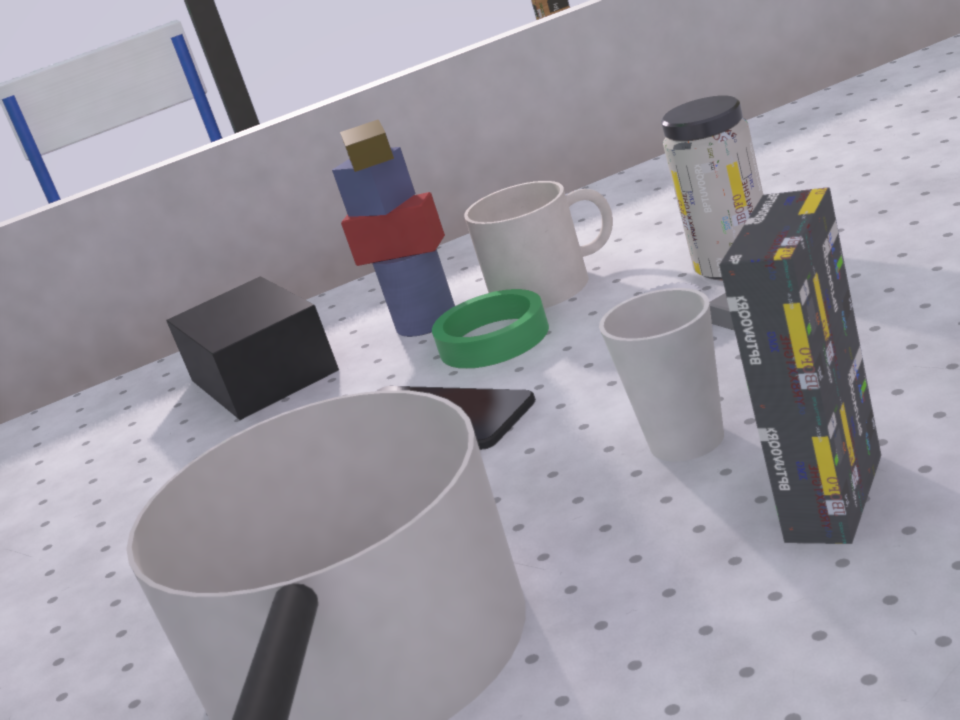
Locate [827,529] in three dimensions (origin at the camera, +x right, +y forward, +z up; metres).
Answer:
(0.191, 0.739, -0.093)

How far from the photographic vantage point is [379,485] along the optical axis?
847 millimetres

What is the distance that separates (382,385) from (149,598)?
43.0 cm

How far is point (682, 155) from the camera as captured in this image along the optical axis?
1053 mm

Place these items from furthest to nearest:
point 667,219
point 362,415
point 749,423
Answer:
point 667,219 → point 749,423 → point 362,415

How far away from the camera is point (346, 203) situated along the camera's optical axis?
1.152 m

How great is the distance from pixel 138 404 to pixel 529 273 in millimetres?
383

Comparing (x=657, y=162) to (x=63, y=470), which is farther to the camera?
(x=657, y=162)

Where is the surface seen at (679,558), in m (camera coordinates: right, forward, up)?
(0.115, 0.773, -0.114)

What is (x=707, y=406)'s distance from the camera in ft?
2.795

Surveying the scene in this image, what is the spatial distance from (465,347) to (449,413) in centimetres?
30.7

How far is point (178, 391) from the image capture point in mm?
1229

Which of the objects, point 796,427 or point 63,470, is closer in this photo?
point 796,427

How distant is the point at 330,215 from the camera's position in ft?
4.653

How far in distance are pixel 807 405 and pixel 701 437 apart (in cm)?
15.9

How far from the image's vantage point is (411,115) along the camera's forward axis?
1.414m

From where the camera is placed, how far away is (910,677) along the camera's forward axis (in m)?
0.635
